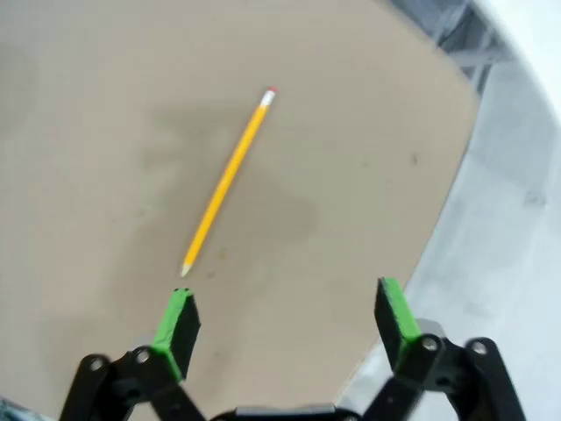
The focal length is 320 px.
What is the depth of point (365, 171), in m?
0.305
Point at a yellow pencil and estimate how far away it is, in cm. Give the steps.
Location: (244, 144)
Edge pixels: (180, 275), (271, 88)
Size in pixels = sqrt((271 - 180)^2 + (275 - 88)^2) = 208 px
Actual size: about 17.9 cm
Depth = focal length * actual size / size in pixels = 320 * 17.9 / 208 = 27.5 cm
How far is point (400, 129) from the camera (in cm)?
30.8
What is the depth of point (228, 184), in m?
0.262
